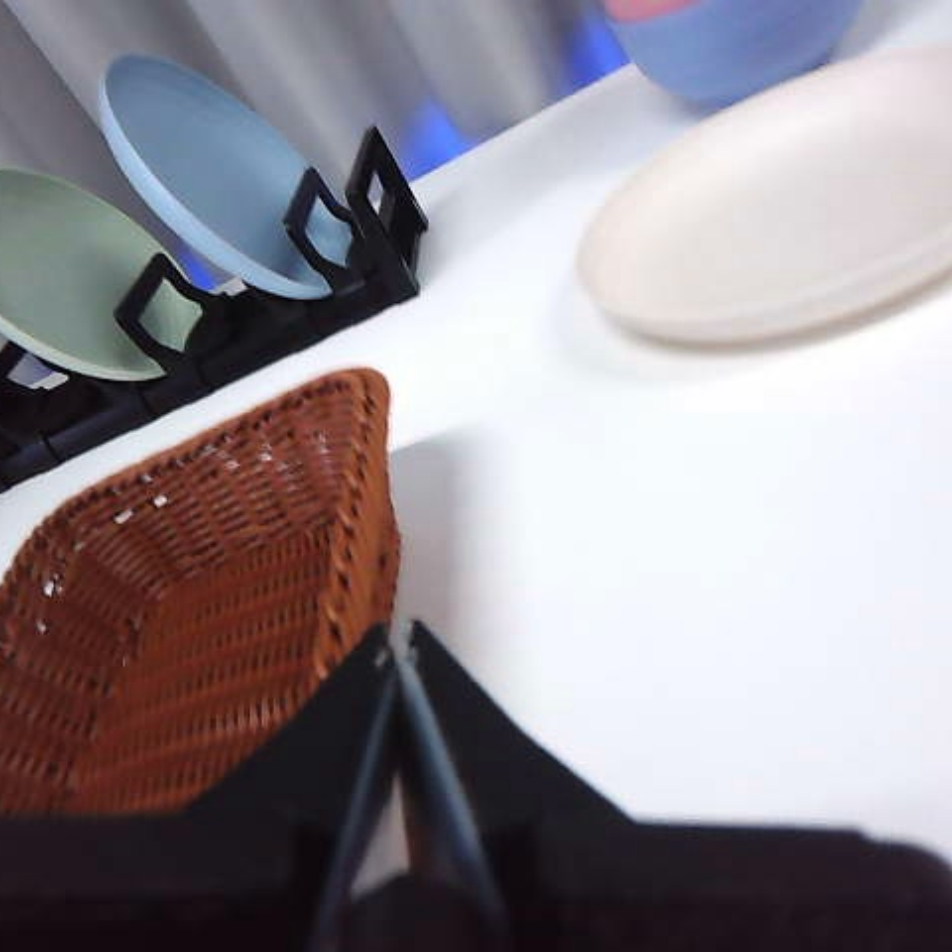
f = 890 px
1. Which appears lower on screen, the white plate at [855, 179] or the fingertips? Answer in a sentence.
The fingertips are lower in the picture.
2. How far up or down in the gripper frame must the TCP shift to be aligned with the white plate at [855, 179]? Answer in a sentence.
Go 4.9 cm up.
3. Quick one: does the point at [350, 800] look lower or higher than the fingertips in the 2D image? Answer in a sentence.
In the 2D image, the point at [350, 800] appears lower than the fingertips.
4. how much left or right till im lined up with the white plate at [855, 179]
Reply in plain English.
20.5 cm to the right to line up with the white plate at [855, 179].
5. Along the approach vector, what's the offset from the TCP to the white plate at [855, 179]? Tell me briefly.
Close to 31.9 cm.
